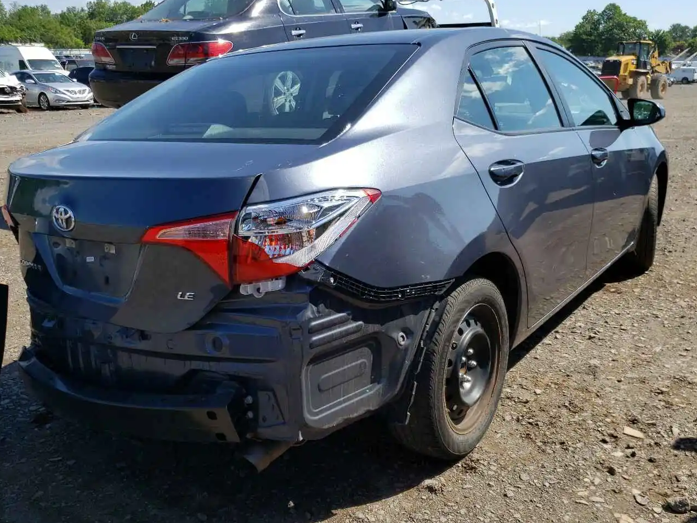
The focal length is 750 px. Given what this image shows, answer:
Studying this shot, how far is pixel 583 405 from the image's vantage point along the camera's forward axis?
361cm

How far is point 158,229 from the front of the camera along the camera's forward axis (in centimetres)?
230

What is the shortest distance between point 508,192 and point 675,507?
4.48ft

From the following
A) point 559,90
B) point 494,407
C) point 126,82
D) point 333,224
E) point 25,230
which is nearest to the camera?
point 333,224

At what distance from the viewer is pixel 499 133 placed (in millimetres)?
3277

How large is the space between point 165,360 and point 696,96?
37.3m

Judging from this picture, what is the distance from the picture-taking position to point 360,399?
2483 millimetres

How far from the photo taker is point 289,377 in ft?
7.48

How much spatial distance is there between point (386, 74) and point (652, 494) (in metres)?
1.92

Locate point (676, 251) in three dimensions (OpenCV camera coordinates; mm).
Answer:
(2718, -81, 6222)

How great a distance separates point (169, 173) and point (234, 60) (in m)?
1.42

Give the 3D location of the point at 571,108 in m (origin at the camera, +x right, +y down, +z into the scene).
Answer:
(1.21, -0.83, 4.10)

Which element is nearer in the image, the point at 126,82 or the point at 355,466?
the point at 355,466

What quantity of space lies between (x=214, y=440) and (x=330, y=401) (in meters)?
0.39

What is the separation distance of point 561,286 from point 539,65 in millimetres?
1173

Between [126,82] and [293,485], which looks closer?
[293,485]

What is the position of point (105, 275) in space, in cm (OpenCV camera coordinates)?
(-81, 5, 249)

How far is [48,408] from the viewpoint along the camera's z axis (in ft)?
8.92

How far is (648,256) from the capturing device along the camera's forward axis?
5.51 m

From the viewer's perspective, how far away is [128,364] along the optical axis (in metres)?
2.49

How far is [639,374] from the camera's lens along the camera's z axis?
12.9 ft

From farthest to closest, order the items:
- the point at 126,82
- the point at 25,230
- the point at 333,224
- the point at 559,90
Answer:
the point at 126,82 > the point at 559,90 > the point at 25,230 > the point at 333,224

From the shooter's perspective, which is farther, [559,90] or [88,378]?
[559,90]
